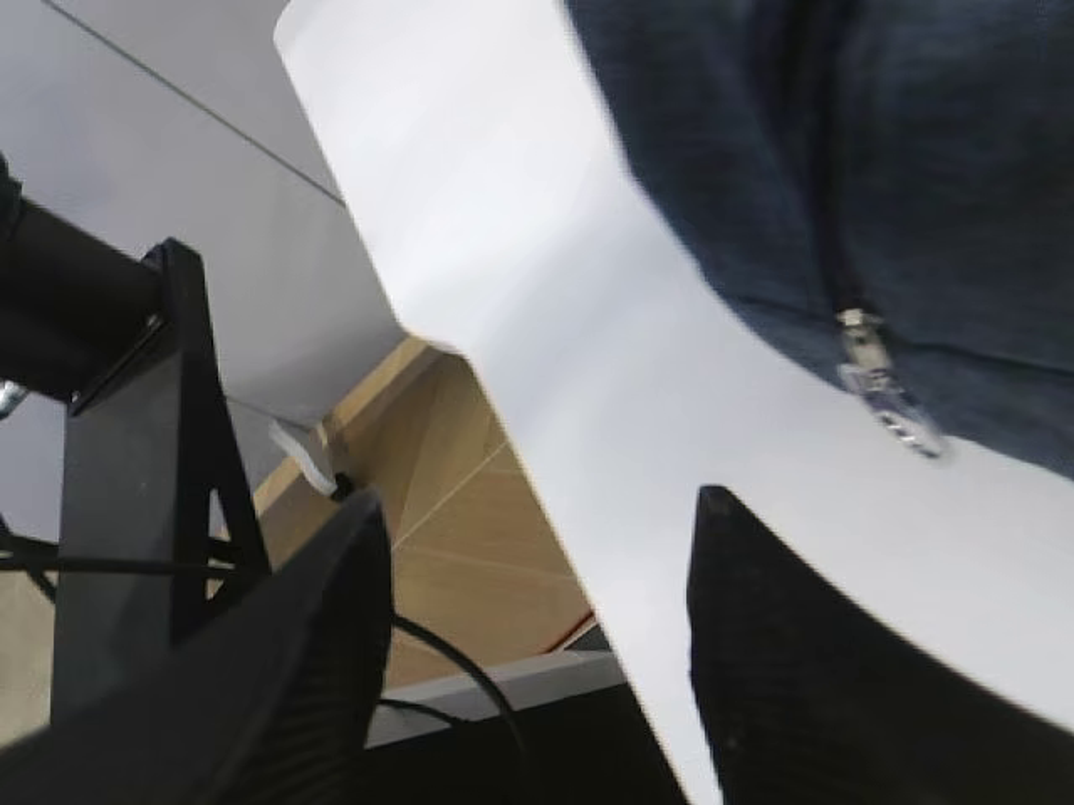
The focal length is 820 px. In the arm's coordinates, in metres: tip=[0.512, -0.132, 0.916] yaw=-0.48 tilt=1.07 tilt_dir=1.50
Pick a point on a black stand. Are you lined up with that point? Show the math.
Black stand: pixel (153, 421)
Spot straight below the gripper: (852, 675)
Gap right in the image ≈ -0.366 m
Gap up in the image ≈ 0.178 m
Image right, in the arm's axes = (cos(yaw), sin(yaw)) = (cos(-0.48), sin(-0.48)) = (0.887, -0.462)
Image up, in the arm's axes = (-sin(yaw), cos(yaw)) = (0.462, 0.887)
Move = gap right × image right + gap up × image up = -0.366 × (0.887, -0.462) + 0.178 × (0.462, 0.887) = (-0.242, 0.327) m
Target = tip + move = (0.512, -0.132) + (-0.242, 0.327) = (0.270, 0.195) m
Length of the move = √((-0.242)² + 0.327²) = 0.407 m
Lined up (within 0.02 m)? 0.407 ≥ 0.02, so no
